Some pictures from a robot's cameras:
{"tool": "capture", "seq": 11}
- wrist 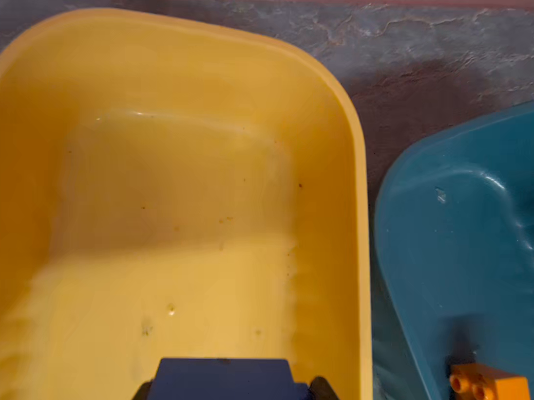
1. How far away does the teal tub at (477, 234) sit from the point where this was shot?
~241 mm
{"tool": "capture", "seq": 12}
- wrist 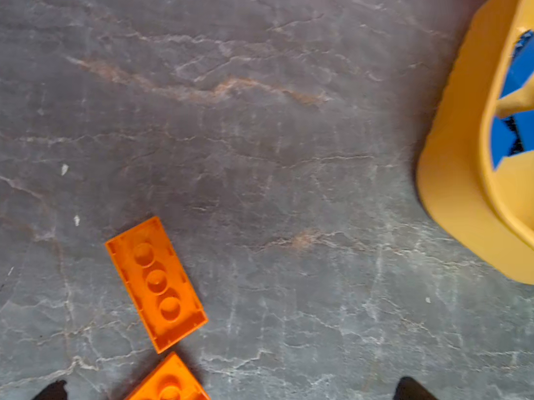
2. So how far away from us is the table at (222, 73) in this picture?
~231 mm
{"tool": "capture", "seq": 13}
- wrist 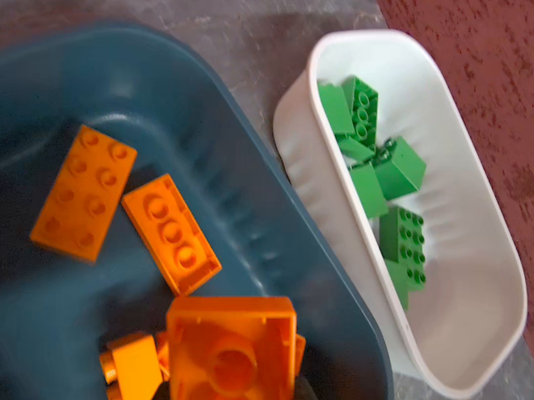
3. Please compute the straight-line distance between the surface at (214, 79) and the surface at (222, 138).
~31 mm
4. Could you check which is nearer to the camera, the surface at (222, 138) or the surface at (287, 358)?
the surface at (287, 358)
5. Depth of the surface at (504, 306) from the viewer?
~292 mm
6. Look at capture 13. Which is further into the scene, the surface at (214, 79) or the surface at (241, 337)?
the surface at (214, 79)
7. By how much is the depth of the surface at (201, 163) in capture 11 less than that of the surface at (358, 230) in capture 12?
48 mm
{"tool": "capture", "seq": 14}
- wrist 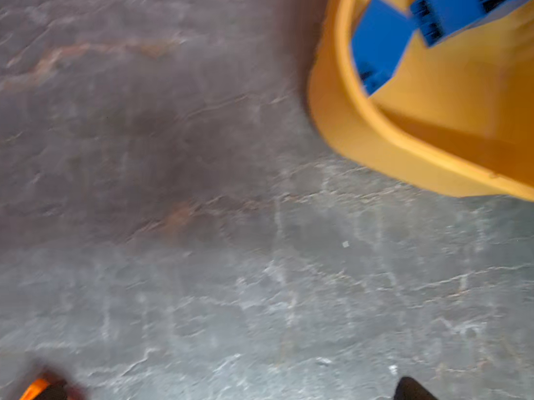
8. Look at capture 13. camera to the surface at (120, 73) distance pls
~170 mm
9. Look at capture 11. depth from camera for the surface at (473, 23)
~290 mm
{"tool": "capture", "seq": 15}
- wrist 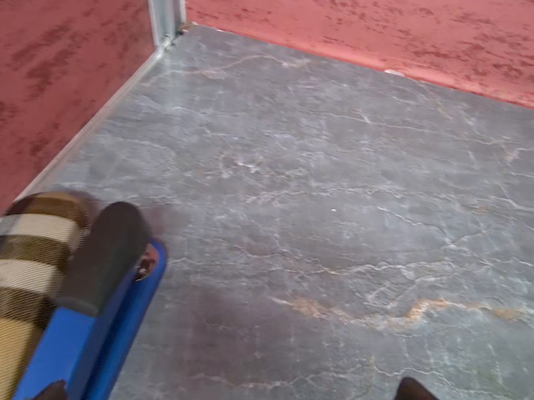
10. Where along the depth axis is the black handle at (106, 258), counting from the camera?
~170 mm
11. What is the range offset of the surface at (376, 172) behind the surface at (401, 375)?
~103 mm
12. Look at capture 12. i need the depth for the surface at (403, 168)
~273 mm
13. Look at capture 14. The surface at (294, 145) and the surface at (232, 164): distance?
~43 mm
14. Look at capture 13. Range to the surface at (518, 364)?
~384 mm
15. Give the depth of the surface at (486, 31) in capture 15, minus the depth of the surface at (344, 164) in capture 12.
132 mm
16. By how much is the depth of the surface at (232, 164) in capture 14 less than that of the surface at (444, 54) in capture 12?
110 mm
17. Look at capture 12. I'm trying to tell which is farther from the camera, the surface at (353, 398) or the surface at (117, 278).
the surface at (353, 398)
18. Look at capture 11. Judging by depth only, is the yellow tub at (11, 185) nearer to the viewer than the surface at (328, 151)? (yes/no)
yes
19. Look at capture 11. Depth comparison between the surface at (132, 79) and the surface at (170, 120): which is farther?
the surface at (170, 120)
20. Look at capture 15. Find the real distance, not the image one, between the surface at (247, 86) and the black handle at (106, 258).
~258 mm
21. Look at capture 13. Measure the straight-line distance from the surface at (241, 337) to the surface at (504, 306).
~296 mm
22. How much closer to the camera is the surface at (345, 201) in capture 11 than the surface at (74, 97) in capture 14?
24 mm
